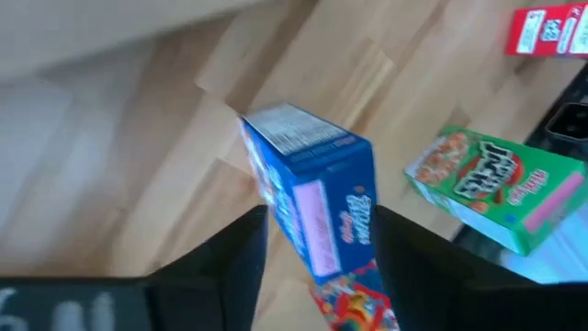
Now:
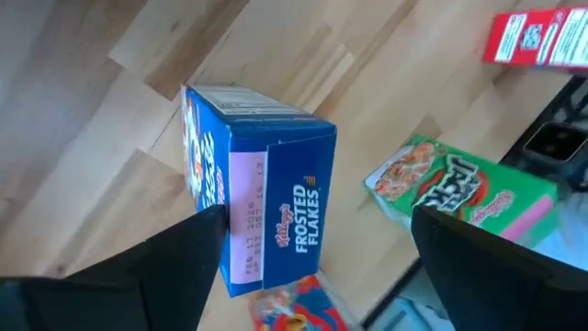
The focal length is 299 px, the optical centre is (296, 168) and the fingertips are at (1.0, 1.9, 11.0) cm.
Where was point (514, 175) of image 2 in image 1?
[544, 155]
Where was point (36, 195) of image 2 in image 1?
[138, 205]
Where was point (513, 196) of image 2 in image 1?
[546, 174]
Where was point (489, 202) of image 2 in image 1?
[524, 181]
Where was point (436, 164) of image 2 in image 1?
[471, 151]
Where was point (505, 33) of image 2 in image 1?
[525, 28]
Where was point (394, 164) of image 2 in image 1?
[431, 153]
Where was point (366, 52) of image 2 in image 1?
[402, 57]
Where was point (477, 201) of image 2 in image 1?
[514, 181]
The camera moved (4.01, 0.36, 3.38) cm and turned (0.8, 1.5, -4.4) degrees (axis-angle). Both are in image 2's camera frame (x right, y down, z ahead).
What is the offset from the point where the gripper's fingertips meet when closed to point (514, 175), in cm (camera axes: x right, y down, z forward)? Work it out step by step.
Same point in image 1: (544, 155)
Lens distortion: small, but the shift is too small to rely on once the turn is undone
Estimated depth ≈ 20.1 cm
Right of the camera ≈ 14.9 cm
Down from the camera ≈ 0.4 cm
Offset = (right, down, depth) − fingertips = (14.9, 0.4, 20.1) − (1.0, 1.9, 11.0) = (13.9, -1.5, 9.1) cm
Between the fingers? no
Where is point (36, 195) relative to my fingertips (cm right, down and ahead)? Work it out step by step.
Same point in image 1: (138, 205)
Lens distortion: small
With the camera's turn undone = (138, 205) rotated by (-0.8, -1.5, 4.4) degrees = (125, 197)
Disparity in x = 125 − 36 = 89 px
Pixels from centre = 125 − 296 = -171 px
Depth = (focal length × move right − pixels from centre × move ahead) ÷ disparity = (299 × 4.01 − (-171) × 3.38) ÷ 89 = (1198.99 − (-577.98)) ÷ 89 = 1776.97 ÷ 89 = 20.0 cm
Right of the camera ≈ -17.6 cm
Down from the camera ≈ 1.8 cm
Offset = (right, down, depth) − fingertips = (-17.6, 1.8, 20.0) − (1.0, 1.9, 11.0) = (-18.6, -0.1, 9.0) cm
Between the fingers? no
